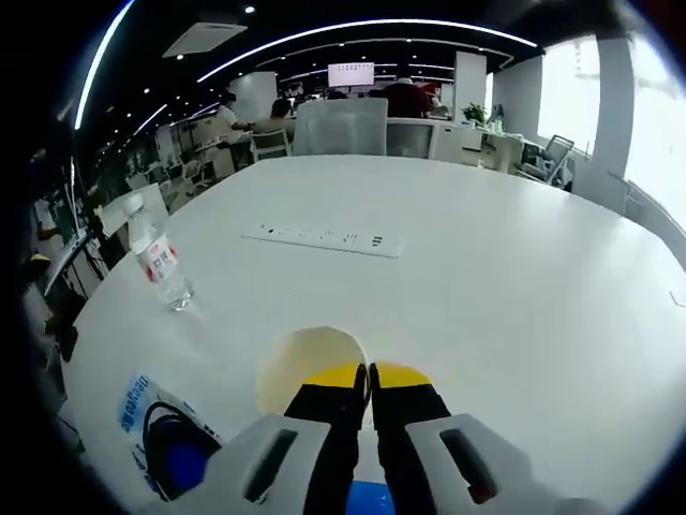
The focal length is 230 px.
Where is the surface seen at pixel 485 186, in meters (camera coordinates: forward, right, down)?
(0.600, 0.383, -0.231)

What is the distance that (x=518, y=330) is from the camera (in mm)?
222

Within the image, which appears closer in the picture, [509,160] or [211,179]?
[509,160]

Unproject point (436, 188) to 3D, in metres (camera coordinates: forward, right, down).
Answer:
(0.565, 0.203, -0.195)

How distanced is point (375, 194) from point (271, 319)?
15.06 inches

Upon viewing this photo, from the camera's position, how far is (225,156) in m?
3.20

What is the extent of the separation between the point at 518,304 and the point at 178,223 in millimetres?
803

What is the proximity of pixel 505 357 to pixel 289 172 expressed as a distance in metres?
0.79

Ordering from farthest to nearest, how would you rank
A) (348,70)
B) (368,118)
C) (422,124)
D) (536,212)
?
1. (348,70)
2. (422,124)
3. (368,118)
4. (536,212)

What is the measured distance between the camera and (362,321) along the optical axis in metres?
0.25

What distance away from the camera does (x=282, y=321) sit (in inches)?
9.99

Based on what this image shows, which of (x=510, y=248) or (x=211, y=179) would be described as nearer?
(x=510, y=248)

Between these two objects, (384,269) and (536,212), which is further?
(536,212)

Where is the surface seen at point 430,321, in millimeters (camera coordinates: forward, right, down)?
(247, 80, 70)

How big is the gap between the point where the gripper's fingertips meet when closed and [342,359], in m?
0.03

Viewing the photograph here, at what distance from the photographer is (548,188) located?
2.212ft

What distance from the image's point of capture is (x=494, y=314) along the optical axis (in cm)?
24.5

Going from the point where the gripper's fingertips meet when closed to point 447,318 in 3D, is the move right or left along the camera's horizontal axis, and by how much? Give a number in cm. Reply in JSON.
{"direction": "right", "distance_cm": 9.1}

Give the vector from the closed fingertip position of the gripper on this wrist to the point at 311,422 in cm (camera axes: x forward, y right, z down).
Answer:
(-7.1, -2.7, -0.5)

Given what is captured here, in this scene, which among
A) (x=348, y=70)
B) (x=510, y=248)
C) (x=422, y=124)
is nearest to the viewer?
(x=510, y=248)

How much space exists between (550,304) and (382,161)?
2.347ft

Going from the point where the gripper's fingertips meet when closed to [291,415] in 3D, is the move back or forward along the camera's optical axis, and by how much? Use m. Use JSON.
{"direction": "back", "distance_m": 0.067}

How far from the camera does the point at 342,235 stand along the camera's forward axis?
39.1 centimetres

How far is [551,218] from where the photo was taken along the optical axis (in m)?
0.46

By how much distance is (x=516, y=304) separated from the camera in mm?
255

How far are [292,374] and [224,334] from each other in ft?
0.51
